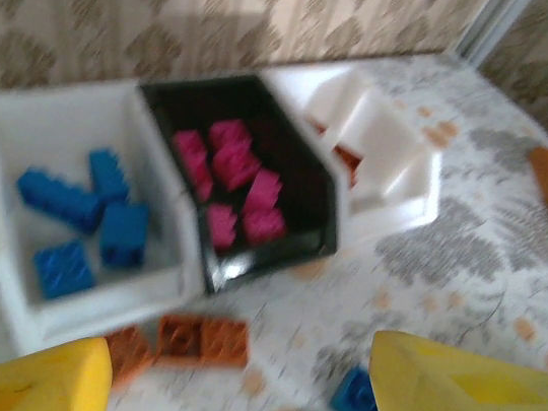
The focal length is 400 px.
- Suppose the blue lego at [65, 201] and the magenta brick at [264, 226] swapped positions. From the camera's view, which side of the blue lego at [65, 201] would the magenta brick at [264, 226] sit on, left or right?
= left
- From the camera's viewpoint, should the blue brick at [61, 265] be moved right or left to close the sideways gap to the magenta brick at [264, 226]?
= right
